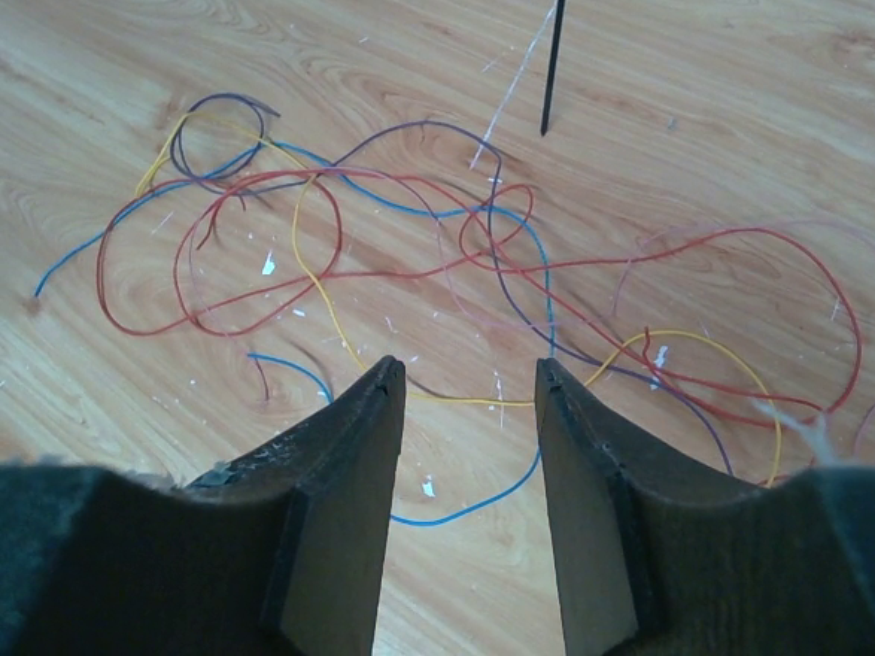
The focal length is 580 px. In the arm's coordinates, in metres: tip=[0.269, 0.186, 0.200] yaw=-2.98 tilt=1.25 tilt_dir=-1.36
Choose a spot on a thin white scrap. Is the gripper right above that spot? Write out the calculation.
Thin white scrap: at (664, 349)
Where the gripper would land: (510, 454)
Gap right in the image ~ 0.088 m
Gap up in the image ~ 0.056 m
Image right, in the arm's axes = (cos(yaw), sin(yaw)) = (cos(-2.98), sin(-2.98)) = (-0.987, -0.161)
Image up, in the arm's axes = (-sin(yaw), cos(yaw)) = (0.161, -0.987)
Move = gap right * image right + gap up * image up = 0.088 * (-0.987, -0.161) + 0.056 * (0.161, -0.987) = (-0.078, -0.069) m
Target = tip + move = (0.269, 0.186) + (-0.078, -0.069) = (0.191, 0.117) m
Length of the move = sqrt((-0.078)**2 + (-0.069)**2) = 0.104 m
Lined up (within 0.02 m)? 0.104 >= 0.02, so no
